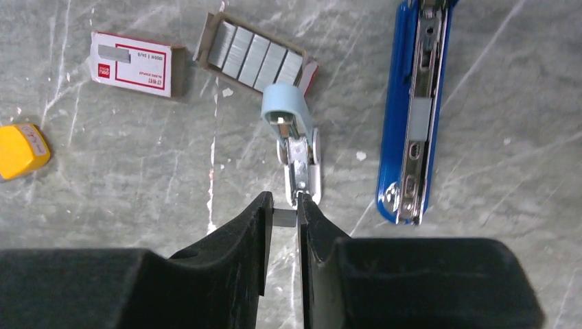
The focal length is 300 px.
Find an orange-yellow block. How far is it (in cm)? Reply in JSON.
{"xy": [25, 153], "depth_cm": 25.8}
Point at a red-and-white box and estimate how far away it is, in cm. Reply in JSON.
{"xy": [136, 64], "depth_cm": 22.1}
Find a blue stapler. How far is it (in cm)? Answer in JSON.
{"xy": [423, 15], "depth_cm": 16.8}
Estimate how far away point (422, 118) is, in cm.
18.2
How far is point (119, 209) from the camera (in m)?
0.279
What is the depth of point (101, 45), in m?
0.223
